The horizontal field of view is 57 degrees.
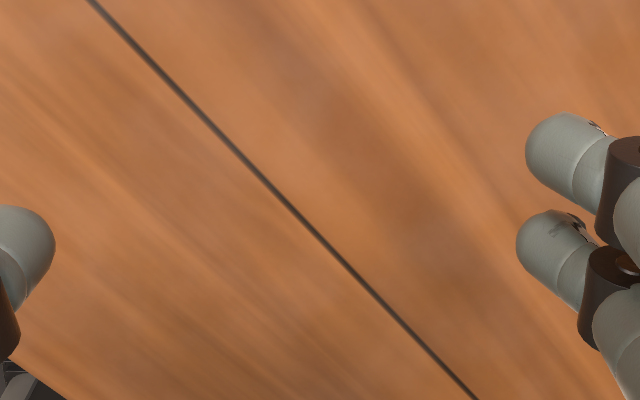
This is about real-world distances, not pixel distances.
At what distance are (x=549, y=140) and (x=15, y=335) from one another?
0.108 metres

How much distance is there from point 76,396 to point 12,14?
18.8cm

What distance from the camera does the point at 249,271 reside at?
10.80 inches

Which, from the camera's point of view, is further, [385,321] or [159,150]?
[385,321]

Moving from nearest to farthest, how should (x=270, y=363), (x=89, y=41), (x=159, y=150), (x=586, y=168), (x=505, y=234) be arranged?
1. (x=586, y=168)
2. (x=89, y=41)
3. (x=159, y=150)
4. (x=505, y=234)
5. (x=270, y=363)

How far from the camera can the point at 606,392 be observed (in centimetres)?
32.1

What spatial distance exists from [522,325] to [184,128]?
19.0 centimetres

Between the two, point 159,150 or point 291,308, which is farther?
point 291,308

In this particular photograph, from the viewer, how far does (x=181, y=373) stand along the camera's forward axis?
0.980 feet

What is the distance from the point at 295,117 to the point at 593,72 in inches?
4.83

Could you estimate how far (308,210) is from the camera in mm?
262

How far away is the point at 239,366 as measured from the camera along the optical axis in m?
0.299

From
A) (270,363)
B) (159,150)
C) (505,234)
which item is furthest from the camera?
(270,363)

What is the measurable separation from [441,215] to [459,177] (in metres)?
0.020

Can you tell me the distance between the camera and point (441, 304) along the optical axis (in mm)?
289

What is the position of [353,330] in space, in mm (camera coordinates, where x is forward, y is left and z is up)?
(293, -17, -64)

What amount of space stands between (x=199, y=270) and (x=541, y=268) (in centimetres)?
18.0

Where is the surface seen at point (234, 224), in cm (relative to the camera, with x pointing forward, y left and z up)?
(26.3, 3.8, -1.1)

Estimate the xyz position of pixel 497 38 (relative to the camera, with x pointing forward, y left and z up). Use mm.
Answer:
(233, -70, 64)

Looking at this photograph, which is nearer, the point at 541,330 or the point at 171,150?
the point at 171,150

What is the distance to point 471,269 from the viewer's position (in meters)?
0.281

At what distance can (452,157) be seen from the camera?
0.255m

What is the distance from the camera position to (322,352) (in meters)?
0.298
